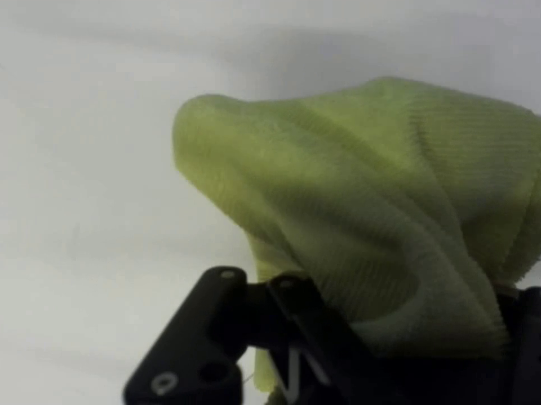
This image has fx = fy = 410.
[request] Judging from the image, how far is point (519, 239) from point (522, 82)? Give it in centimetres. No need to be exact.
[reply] 8
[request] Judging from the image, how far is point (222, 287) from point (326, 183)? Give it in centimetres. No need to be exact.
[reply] 4
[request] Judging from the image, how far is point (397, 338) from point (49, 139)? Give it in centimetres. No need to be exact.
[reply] 20
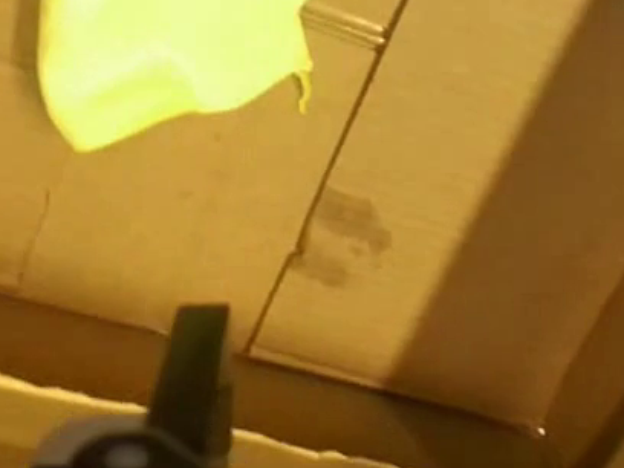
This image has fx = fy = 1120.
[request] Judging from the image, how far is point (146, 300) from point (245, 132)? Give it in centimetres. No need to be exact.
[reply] 10
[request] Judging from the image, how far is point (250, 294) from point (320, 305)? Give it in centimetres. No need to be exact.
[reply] 4
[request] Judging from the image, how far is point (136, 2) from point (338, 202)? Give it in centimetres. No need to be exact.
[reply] 14
